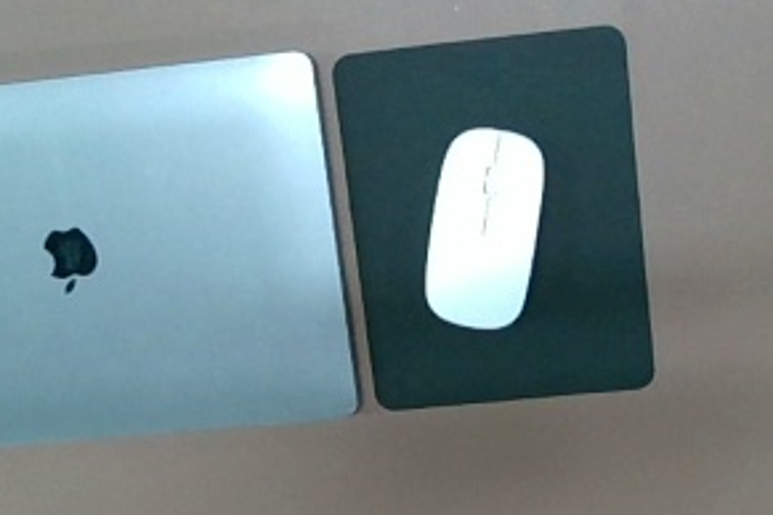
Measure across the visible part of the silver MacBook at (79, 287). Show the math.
Physical span ≈ 21.1 cm
Endpoints: (56, 81), (97, 437)
Span in pixels = sqrt((97 - 56)^2 + (437 - 81)^2) = 358 px
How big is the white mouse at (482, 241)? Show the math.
Physical span ≈ 11.3 cm
Endpoints: (470, 328), (498, 131)
Span in pixels = sqrt((498 - 470)^2 + (328 - 131)^2) = 199 px
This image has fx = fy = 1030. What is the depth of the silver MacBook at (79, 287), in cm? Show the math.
Distance = focal length * physical span / span in pixels = 1030 * 21.1 / 358 = 60.7 cm
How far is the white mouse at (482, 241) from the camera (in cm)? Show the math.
Distance = focal length * physical span / span in pixels = 1030 * 11.3 / 199 = 58.5 cm
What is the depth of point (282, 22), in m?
0.572
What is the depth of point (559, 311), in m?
0.592
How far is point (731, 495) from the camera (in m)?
0.606
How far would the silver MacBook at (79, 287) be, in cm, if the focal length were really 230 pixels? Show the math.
Distance = focal length * physical span / span in pixels = 230 * 21.1 / 358 = 13.6 cm
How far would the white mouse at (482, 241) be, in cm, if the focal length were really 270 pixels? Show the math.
Distance = focal length * physical span / span in pixels = 270 * 11.3 / 199 = 15.3 cm
